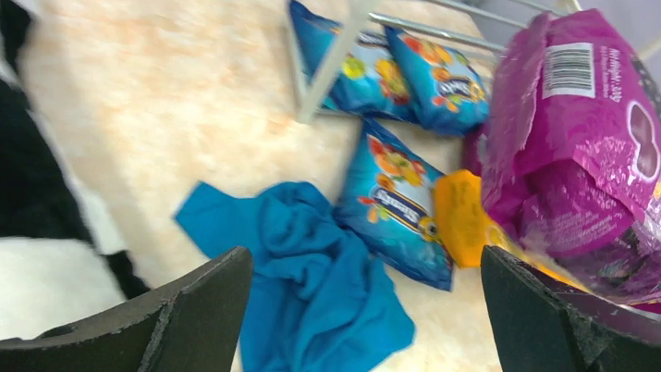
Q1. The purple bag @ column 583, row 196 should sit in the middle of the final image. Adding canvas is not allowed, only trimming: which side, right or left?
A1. left

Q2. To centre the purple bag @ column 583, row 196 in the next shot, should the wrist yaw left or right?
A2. right

